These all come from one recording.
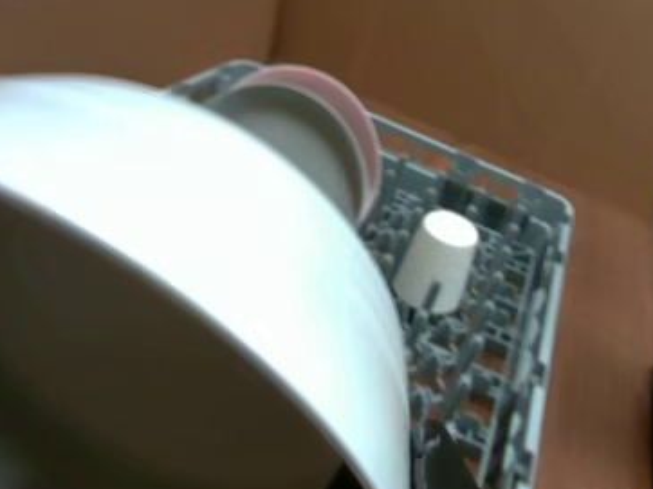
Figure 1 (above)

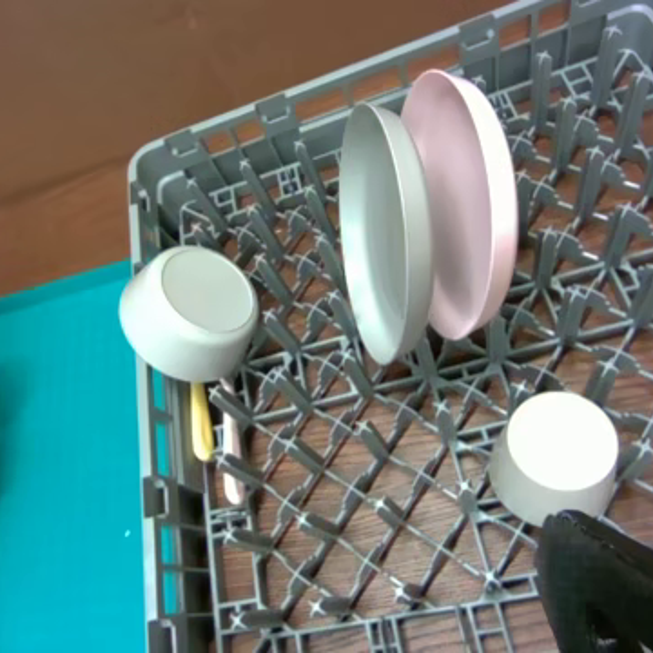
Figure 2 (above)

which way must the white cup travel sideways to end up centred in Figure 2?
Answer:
right
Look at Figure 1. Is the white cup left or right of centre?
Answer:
right
